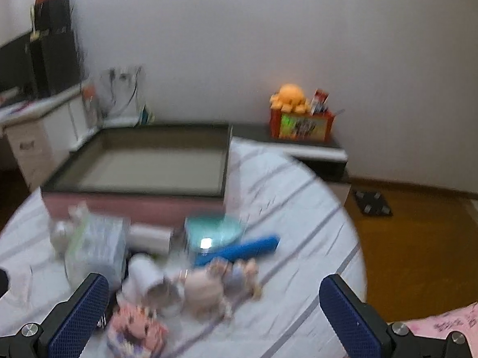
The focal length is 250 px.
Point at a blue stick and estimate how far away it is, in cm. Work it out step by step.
Position in the image: (238, 250)
Edge pixels: (193, 262), (279, 242)
Apparent span = sqrt((279 - 193)**2 + (262 - 242)**2) = 88 px
True span ~ 10.2 cm
Depth = focal length * true span / apparent span = 250 * 10.2 / 88 = 29.0 cm
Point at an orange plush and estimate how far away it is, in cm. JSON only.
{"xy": [289, 98], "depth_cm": 113.2}
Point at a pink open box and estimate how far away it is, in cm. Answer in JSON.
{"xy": [153, 171], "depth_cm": 43.5}
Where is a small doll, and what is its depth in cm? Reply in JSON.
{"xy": [218, 287], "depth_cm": 22.9}
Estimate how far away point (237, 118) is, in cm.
142.5
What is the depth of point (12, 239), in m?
0.306
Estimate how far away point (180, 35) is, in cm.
113.6
